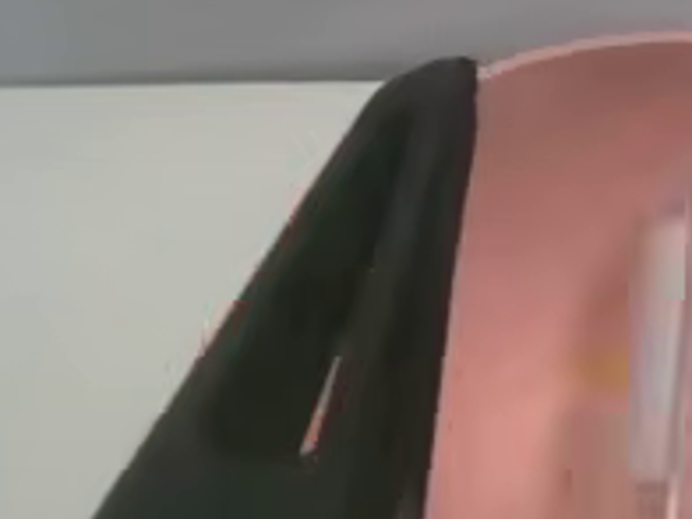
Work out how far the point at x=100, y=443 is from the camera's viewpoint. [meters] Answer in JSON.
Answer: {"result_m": 0.272}
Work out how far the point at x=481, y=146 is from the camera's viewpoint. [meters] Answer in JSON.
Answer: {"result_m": 0.219}
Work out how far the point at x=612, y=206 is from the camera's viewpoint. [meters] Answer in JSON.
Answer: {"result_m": 0.231}
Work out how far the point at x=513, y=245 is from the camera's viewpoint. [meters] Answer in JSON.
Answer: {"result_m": 0.230}
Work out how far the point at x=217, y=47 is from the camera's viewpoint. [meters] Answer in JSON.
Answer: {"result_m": 0.324}
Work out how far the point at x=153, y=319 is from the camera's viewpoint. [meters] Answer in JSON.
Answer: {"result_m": 0.290}
